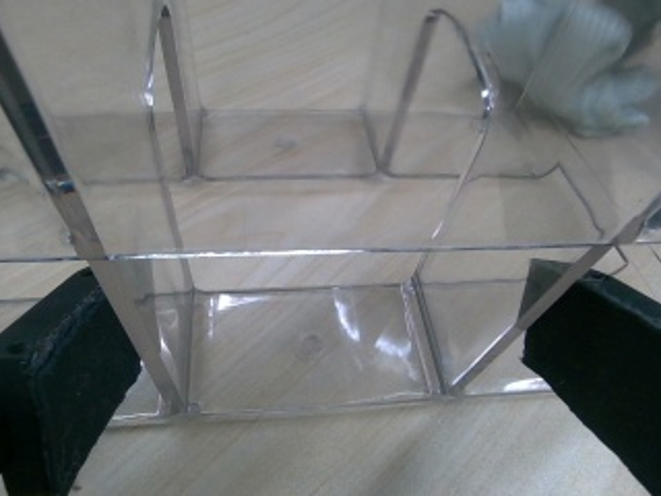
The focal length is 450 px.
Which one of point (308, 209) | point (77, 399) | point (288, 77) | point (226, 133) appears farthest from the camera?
point (288, 77)

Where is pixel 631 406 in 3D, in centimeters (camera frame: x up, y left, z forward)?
(-2.5, -4.7, 7.3)

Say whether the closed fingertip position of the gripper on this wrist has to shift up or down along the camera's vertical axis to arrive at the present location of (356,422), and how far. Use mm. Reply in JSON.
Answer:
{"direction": "down", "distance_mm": 45}

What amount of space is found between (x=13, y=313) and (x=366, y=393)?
12.1cm

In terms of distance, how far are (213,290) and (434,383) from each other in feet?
0.266

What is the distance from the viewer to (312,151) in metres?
0.209

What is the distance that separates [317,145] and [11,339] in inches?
6.67

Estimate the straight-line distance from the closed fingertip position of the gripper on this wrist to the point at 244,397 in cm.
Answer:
5.2

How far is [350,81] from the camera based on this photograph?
25.0 centimetres

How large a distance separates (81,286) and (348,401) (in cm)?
9.1

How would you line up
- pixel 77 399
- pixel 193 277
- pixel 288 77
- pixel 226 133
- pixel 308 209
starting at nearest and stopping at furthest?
pixel 77 399
pixel 193 277
pixel 308 209
pixel 226 133
pixel 288 77

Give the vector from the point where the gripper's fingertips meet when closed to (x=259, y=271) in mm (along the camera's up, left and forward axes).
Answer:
(-1, 27, 51)

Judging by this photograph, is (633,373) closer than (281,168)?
Yes

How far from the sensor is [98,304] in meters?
0.072

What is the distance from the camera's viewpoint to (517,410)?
145 mm

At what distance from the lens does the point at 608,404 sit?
0.253 ft

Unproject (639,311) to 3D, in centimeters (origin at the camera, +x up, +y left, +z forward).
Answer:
(-1.0, -4.8, 7.3)

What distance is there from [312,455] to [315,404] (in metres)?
0.015

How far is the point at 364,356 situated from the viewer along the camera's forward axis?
5.91 inches

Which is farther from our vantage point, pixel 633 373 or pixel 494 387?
pixel 494 387

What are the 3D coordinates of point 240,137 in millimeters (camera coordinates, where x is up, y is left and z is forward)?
(52, 43, 210)

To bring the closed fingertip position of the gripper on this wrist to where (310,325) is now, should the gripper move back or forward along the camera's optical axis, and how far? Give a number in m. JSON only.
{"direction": "forward", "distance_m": 0.041}

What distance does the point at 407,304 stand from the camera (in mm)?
164

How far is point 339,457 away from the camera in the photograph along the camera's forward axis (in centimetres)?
12.9

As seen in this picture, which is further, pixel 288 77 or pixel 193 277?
pixel 288 77

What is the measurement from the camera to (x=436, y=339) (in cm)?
14.9

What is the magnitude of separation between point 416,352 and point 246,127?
0.437 feet
